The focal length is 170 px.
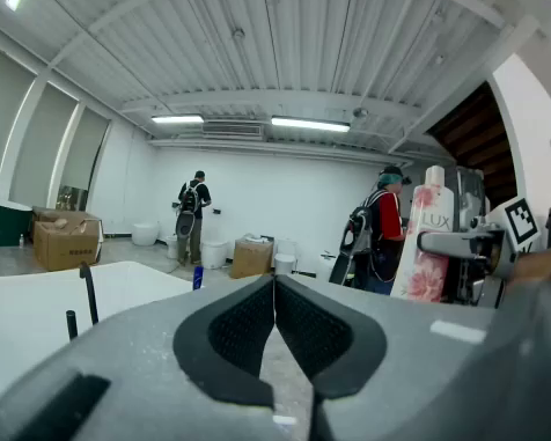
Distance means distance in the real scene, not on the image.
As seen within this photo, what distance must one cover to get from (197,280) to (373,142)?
3.95 metres

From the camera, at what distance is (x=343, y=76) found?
1.67m

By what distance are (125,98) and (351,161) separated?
200.88 inches

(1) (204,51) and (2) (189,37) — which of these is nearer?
(2) (189,37)

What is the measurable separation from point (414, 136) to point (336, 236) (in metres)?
2.48

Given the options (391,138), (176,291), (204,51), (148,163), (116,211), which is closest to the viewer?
(176,291)

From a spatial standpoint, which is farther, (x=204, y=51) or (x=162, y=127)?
(x=162, y=127)

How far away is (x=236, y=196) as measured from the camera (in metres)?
3.93

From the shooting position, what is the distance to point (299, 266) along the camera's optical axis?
377.5 cm

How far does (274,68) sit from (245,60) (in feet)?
1.26

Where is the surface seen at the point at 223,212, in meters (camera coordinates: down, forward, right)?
(-0.170, 3.946, -1.189)

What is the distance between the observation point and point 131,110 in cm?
245.3

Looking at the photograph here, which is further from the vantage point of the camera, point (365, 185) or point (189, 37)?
point (365, 185)

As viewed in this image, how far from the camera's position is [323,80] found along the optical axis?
1.81 m

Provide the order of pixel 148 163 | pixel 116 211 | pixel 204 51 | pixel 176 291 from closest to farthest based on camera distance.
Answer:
pixel 176 291
pixel 204 51
pixel 116 211
pixel 148 163

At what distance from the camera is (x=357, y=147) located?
356.5cm

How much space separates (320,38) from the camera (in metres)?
1.17

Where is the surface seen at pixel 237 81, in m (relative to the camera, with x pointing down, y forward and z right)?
(-1.986, 1.999, -0.550)

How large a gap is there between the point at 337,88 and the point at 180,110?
9.819 feet

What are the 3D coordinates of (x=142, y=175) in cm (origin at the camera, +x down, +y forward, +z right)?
(-109.4, 389.1, -356.2)

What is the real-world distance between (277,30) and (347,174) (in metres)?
3.15

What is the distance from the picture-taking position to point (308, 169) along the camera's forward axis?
3.77 metres

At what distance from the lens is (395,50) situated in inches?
42.68
